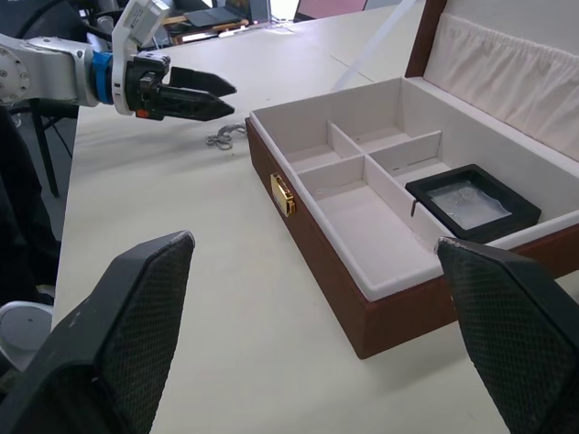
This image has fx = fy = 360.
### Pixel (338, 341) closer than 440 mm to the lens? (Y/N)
Y

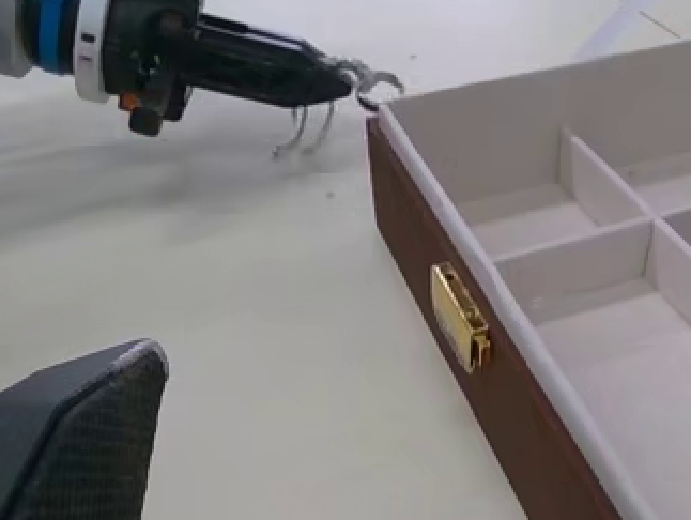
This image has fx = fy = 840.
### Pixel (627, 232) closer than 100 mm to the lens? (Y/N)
N

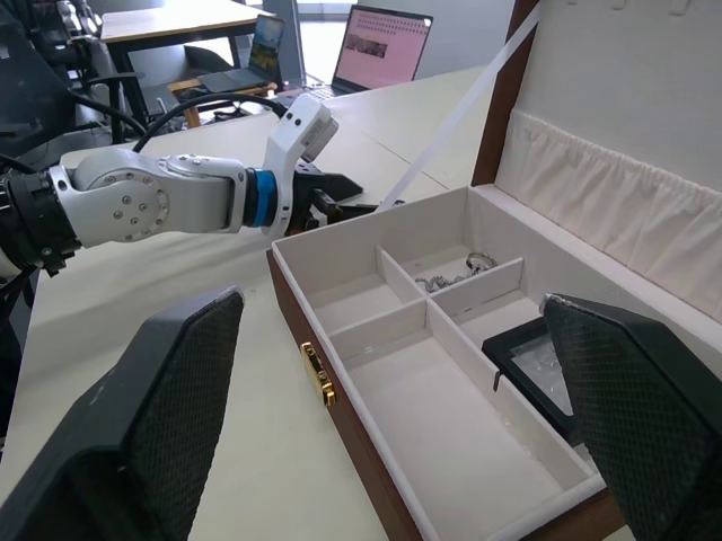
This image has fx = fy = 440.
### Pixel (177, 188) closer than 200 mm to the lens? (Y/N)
N

